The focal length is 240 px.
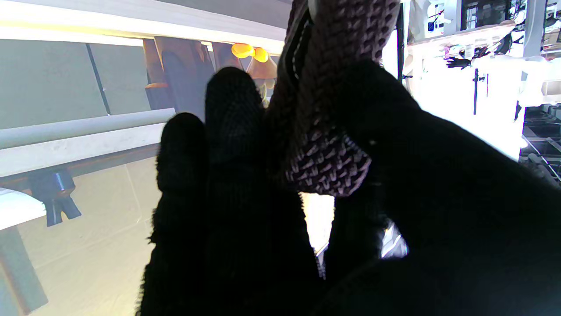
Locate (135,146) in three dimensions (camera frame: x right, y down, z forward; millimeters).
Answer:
(-189, -15, 311)

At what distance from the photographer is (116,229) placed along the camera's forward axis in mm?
292

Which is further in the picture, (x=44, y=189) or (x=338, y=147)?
(x=44, y=189)

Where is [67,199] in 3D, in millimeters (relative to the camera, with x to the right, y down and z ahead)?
(-233, 45, 259)

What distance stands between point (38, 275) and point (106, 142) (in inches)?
5.98

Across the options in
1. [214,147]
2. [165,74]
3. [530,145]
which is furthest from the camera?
[530,145]

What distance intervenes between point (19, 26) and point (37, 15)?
2.2 centimetres

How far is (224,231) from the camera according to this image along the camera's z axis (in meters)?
0.08

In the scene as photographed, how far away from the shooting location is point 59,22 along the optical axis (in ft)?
0.85

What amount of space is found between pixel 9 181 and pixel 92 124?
9.1 cm

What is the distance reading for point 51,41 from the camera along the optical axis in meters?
0.26

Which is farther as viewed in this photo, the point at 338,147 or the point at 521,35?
the point at 521,35

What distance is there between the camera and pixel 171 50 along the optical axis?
353 millimetres

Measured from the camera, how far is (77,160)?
0.27 m

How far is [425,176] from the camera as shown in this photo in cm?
6.2

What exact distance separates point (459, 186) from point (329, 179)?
0.05 meters

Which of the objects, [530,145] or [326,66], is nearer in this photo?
[326,66]

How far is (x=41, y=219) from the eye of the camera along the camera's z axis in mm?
243

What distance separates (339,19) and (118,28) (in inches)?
13.10

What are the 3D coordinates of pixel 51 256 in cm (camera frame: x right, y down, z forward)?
(-24.1, 10.3, 24.8)

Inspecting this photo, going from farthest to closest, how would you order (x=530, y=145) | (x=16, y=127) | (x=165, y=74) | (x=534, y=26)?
(x=530, y=145) → (x=534, y=26) → (x=165, y=74) → (x=16, y=127)

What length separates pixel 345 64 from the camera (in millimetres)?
93

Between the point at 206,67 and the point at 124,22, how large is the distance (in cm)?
12.2
